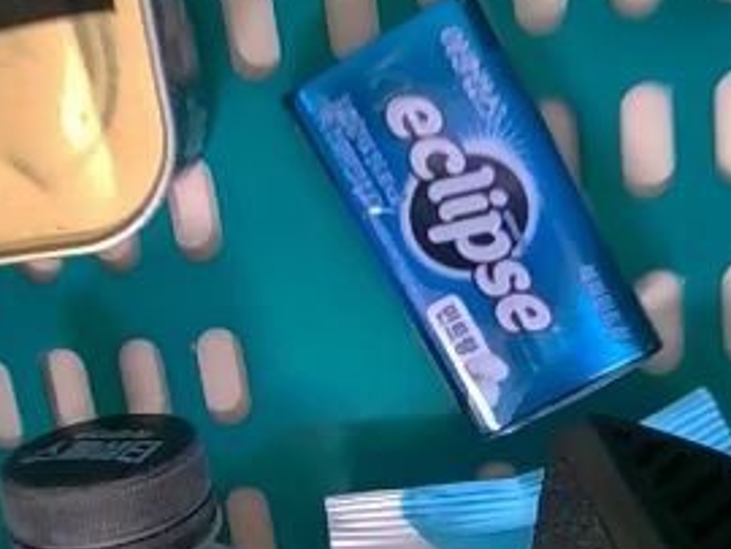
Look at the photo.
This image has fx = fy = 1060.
Operator: Find the distance between the spot at pixel <350, 436> and the spot at pixel <580, 20>. (in centimeters) Reply in plain English.
Robot: The actual distance between the spot at pixel <350, 436> and the spot at pixel <580, 20> is close to 9.6 cm.
Operator: Taking 7 cm as the threshold, is the spot at pixel <4, 198> beyond it from the camera?
Robot: yep
Operator: Distance of the spot at pixel <350, 436> from the lens? (in centimeters) Reply in plain English.
Robot: In camera coordinates, the spot at pixel <350, 436> has a depth of 23.0 cm.
Operator: Distance of the spot at pixel <1, 539> from the lens? (in centimeters) Reply in plain English.
Robot: From where the picture was taken, the spot at pixel <1, 539> is about 23.7 cm away.
